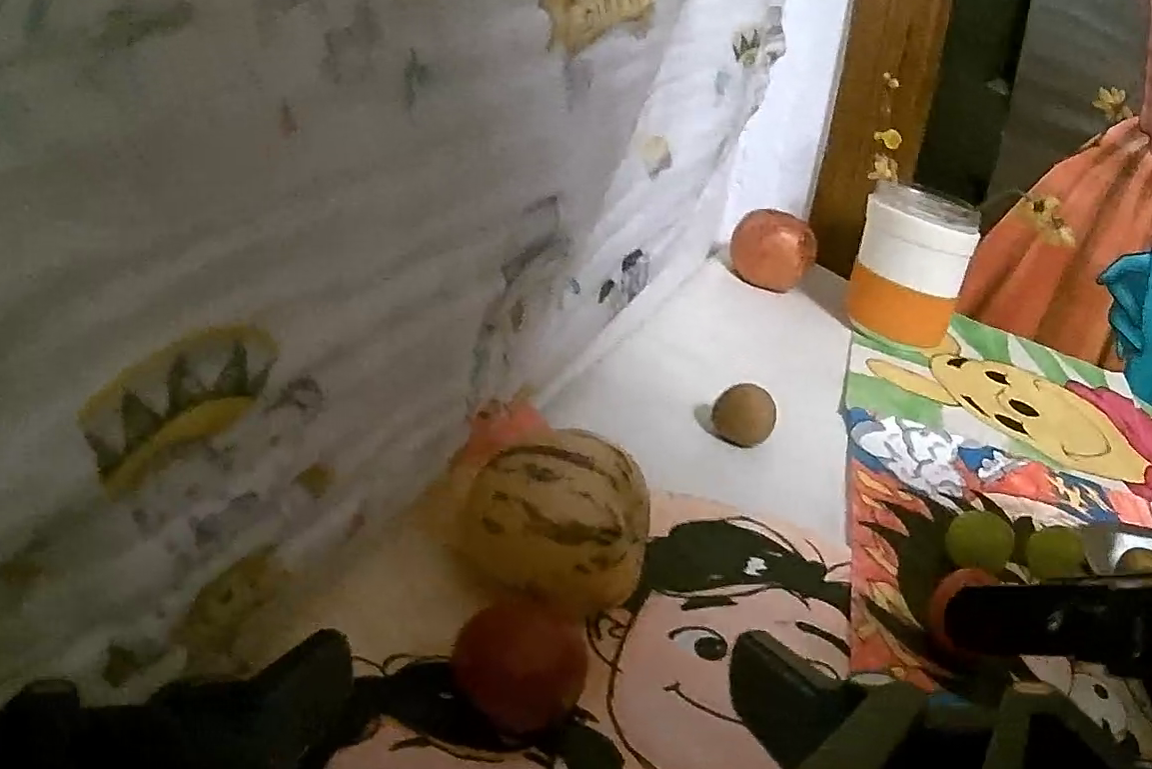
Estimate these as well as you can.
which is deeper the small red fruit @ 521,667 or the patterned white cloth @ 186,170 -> The small red fruit is the more distant one.
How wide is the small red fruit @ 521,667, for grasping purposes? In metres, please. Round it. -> Looks like 0.03 m.
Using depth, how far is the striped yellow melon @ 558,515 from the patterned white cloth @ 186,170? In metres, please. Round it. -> My estimate is 0.12 m.
